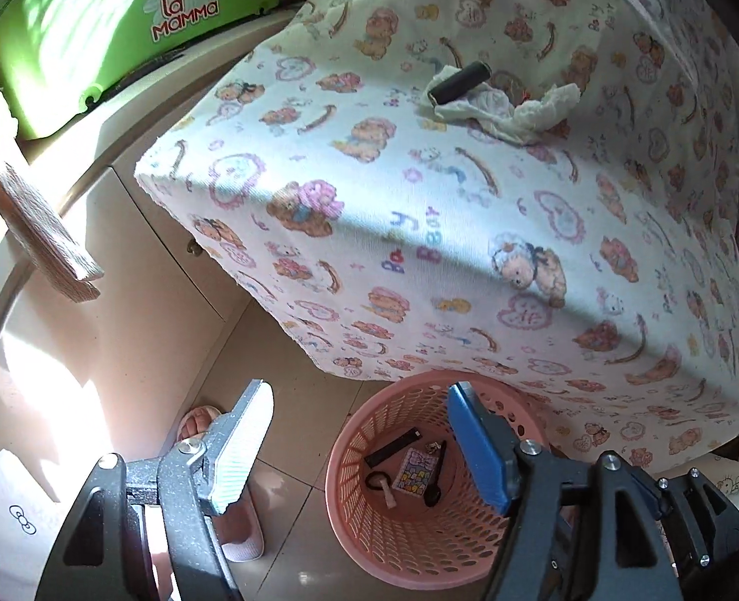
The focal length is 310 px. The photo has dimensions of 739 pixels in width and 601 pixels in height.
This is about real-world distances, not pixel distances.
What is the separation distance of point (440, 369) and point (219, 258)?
0.764ft

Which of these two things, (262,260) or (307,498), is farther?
(307,498)

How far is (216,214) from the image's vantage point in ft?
0.465

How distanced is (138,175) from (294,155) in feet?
0.338

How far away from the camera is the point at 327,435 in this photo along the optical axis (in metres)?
0.468

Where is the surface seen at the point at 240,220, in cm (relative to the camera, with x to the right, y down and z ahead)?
(-6.3, -4.0, 13.8)

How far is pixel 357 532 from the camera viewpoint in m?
0.257

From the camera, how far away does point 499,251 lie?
4.66 inches

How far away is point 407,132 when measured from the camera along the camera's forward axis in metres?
0.155

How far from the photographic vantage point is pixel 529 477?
62 mm

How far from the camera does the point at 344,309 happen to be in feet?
0.684

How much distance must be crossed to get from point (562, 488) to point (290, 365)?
497 millimetres

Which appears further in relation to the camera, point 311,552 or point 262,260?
point 311,552

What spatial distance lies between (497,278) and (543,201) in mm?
66

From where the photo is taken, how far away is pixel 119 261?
221mm

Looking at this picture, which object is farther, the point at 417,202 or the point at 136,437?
the point at 136,437

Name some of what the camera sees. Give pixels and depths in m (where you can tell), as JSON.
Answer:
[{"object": "tablecloth", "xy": [460, 196], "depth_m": 0.132}, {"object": "green box", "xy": [111, 42]}, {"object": "black tube", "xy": [460, 83], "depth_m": 0.155}]

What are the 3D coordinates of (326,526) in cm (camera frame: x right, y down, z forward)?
(-6.6, 36.7, 39.6)
